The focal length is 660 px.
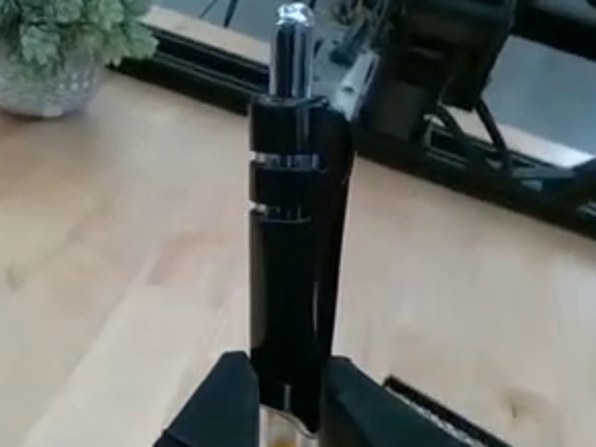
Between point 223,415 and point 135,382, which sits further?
point 135,382

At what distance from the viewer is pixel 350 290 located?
0.390 m

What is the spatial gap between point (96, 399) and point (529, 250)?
34.0 cm

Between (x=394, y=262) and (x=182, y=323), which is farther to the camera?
(x=394, y=262)

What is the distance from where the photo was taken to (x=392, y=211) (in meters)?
0.483

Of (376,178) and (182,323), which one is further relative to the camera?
(376,178)

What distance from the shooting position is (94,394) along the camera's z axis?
0.906ft

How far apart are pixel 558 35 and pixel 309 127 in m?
0.953

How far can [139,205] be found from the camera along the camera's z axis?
399 mm

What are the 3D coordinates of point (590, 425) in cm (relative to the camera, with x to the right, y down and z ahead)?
(15.3, 10.7, 35.6)

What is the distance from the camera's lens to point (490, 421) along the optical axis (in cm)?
33.6

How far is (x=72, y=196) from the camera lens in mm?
387

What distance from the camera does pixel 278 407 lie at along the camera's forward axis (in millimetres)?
99

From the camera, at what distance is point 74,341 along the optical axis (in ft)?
0.972

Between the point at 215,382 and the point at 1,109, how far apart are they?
0.414m

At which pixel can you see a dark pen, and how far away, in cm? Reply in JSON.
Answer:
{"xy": [292, 239], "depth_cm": 9.3}

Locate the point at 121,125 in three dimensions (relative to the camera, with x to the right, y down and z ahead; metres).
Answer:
(-0.128, -0.070, 0.472)

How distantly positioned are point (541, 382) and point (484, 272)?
9.6 centimetres
